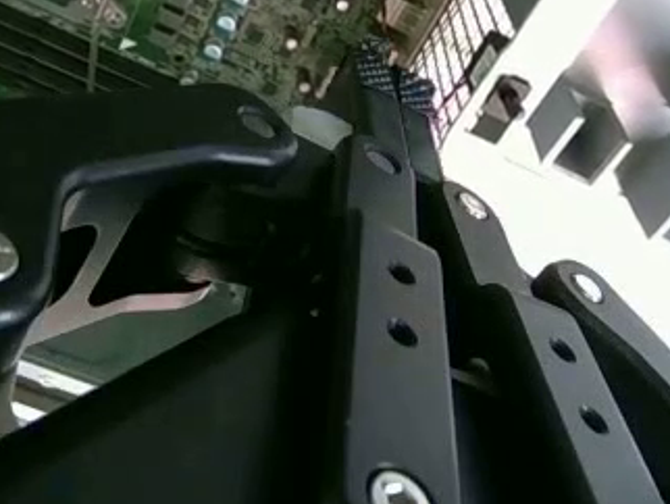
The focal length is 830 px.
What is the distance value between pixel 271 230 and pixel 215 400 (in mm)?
37

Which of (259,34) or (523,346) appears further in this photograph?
(259,34)

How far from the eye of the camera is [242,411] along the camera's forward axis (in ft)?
0.249

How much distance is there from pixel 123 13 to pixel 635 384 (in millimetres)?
301

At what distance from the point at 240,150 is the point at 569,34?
12.5cm

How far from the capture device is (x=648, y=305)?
0.479 m

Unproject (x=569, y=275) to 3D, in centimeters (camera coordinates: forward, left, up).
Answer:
(11.7, -3.2, -0.3)

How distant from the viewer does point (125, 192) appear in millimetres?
93

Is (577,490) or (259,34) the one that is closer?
(577,490)

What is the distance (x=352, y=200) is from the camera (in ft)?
0.345

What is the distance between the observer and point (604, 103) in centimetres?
38.7

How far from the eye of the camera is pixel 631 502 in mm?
77

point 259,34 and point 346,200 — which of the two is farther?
point 259,34

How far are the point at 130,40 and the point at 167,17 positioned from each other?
0.080 feet

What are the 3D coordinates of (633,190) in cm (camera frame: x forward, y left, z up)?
(41.7, -14.9, 3.1)

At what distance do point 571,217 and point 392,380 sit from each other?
1.262ft

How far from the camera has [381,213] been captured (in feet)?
0.351

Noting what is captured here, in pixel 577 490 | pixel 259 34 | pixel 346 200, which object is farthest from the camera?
pixel 259 34

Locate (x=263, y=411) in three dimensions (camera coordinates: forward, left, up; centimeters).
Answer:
(7.7, 0.7, -1.4)

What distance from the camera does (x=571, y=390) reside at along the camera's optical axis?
8.8 centimetres

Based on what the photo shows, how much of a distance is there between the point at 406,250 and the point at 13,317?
0.149 ft

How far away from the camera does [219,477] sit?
0.226 feet

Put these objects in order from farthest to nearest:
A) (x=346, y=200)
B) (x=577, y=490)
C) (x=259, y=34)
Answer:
(x=259, y=34)
(x=346, y=200)
(x=577, y=490)
